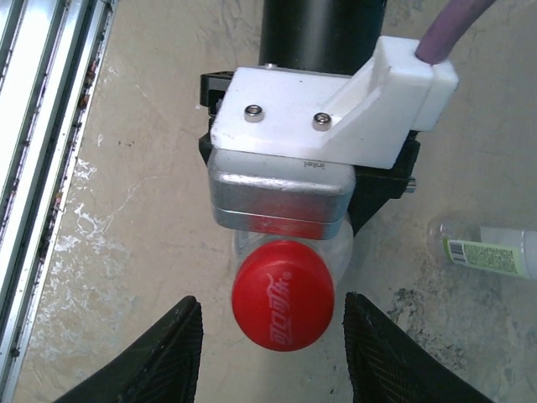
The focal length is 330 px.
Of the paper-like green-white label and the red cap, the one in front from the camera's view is the red cap.
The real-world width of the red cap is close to 0.03 metres.
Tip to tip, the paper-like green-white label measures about 0.08 metres.
